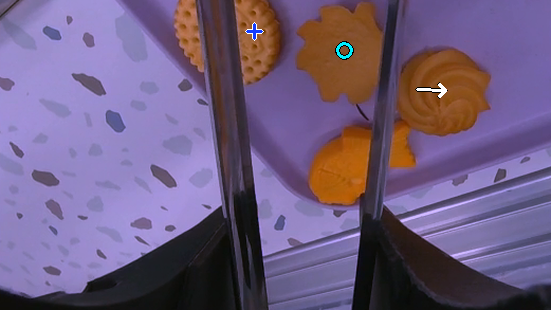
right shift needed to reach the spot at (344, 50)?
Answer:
Yes
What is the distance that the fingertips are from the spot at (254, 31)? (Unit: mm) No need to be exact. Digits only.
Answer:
75
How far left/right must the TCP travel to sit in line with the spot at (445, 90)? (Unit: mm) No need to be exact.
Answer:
57 to the right
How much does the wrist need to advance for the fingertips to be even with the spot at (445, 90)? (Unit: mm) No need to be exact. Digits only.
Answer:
46
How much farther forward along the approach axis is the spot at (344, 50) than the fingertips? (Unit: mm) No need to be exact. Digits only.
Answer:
57
